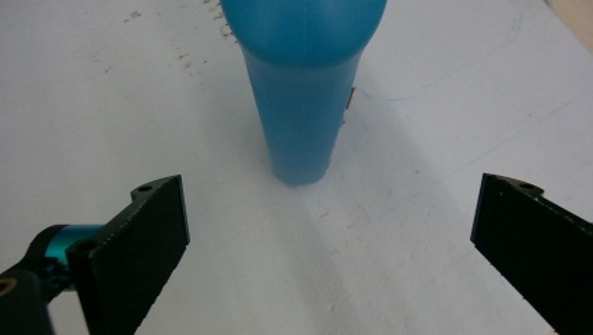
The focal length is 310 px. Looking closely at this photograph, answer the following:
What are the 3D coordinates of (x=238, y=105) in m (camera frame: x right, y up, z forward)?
(-0.047, 0.051, 0.251)

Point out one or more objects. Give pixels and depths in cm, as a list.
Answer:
- bottle (302, 90): 10.2 cm

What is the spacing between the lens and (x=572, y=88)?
260 millimetres

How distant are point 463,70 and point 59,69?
349 millimetres

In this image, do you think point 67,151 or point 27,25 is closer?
point 67,151

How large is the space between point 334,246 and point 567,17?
12.85 inches

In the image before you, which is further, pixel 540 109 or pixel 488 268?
pixel 540 109

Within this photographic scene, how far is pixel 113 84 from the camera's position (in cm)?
25.5

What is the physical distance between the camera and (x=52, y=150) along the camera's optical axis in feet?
0.782

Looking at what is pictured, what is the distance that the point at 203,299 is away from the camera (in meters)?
0.211

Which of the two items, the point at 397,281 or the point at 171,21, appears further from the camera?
the point at 171,21

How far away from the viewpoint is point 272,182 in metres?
0.234

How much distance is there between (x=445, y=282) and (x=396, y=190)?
0.241 ft

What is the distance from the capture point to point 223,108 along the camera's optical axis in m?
0.250

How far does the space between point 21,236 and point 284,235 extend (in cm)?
19.1

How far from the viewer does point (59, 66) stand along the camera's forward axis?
0.259m

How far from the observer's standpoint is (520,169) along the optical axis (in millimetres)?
240

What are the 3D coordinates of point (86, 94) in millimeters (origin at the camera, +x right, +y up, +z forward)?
(-175, 61, 252)
